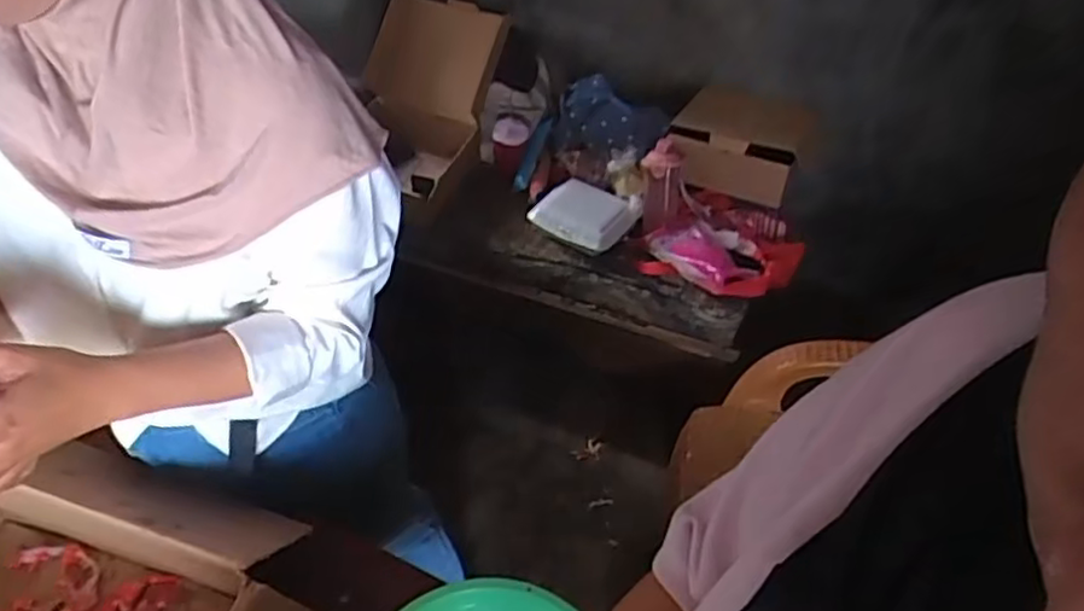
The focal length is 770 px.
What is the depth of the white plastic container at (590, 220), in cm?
164.7
